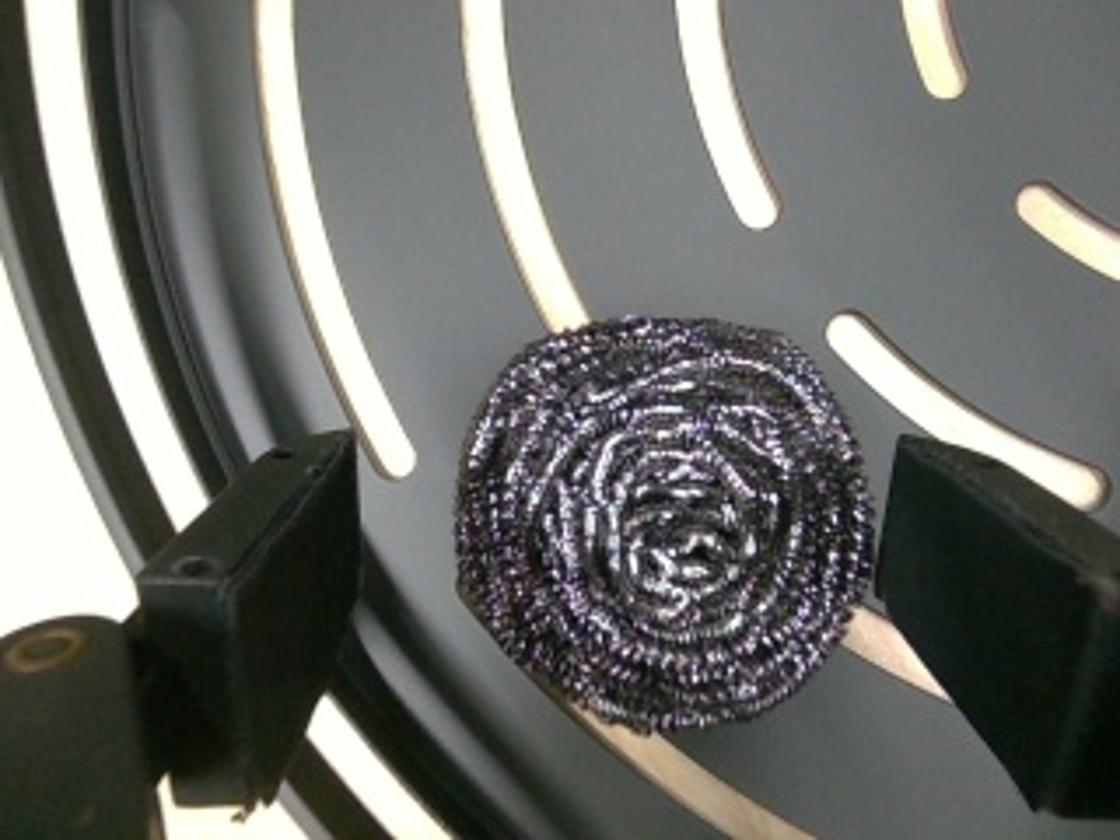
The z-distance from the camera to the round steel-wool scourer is 0.102 metres.
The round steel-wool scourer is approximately 0.056 metres in width.
